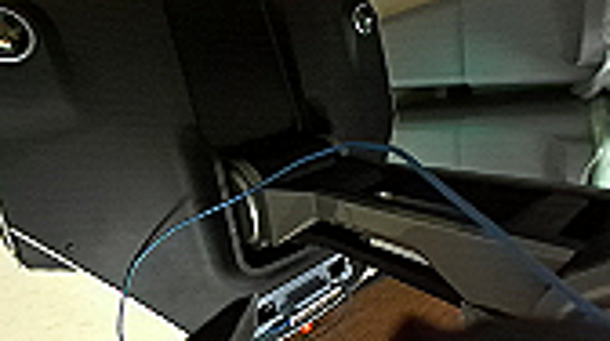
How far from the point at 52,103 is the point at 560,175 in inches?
32.84

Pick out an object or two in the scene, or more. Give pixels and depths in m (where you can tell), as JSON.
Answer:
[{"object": "grey jointed bar", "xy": [426, 241], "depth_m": 0.249}, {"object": "wide dark plate", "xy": [110, 165], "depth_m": 0.399}, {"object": "thin blue cable", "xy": [437, 183]}]

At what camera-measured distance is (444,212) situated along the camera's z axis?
0.250 metres

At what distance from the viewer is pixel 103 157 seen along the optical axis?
1.296 feet

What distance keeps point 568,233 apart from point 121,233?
432 mm

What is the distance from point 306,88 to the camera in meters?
0.567

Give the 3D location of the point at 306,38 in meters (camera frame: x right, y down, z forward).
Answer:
(0.003, -0.229, 0.569)

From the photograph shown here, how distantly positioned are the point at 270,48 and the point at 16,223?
16.59 inches

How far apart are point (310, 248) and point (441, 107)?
0.630 m

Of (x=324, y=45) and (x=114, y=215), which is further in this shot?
(x=324, y=45)

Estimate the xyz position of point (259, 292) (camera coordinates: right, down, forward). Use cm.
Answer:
(-6.9, 18.5, 50.0)

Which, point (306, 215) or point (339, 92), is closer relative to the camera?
point (306, 215)

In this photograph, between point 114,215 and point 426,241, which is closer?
point 426,241

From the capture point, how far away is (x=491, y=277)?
8.56 inches

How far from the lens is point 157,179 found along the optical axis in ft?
1.385

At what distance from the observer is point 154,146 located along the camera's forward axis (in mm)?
421

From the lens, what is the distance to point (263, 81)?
21.71 inches

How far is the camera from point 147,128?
0.418m
